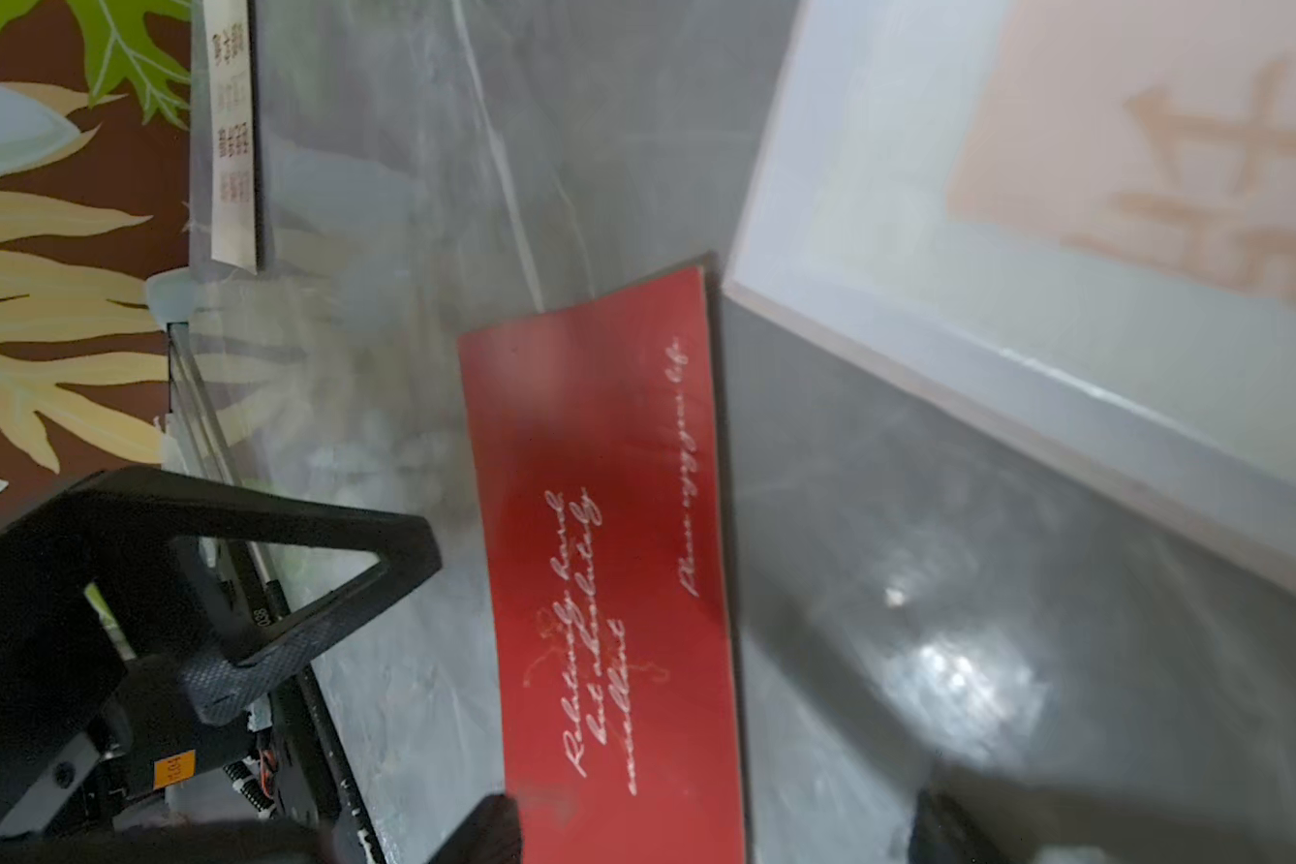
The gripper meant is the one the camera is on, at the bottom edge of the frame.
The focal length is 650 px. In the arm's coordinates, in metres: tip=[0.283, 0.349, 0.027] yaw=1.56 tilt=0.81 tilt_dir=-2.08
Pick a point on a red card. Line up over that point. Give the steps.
Red card: at (586, 384)
Where the gripper would land: (810, 764)
Offset right in the picture ≈ -0.061 m
Offset up in the picture ≈ 0.060 m
Picture right, in the arm's axes = (cos(yaw), sin(yaw)) = (cos(1.56), sin(1.56)) = (0.011, 1.000)
Picture up, in the arm's axes = (-sin(yaw), cos(yaw)) = (-1.000, 0.011)
Move = offset right × picture right + offset up × picture up = -0.061 × (0.011, 1.000) + 0.060 × (-1.000, 0.011) = (-0.061, -0.060) m
Goal = tip + move = (0.283, 0.349) + (-0.061, -0.060) = (0.222, 0.289) m
Length of the move = √((-0.061)² + (-0.060)²) = 0.086 m
Lined up already (within 0.02 m)? 0.086 ≥ 0.02, so no
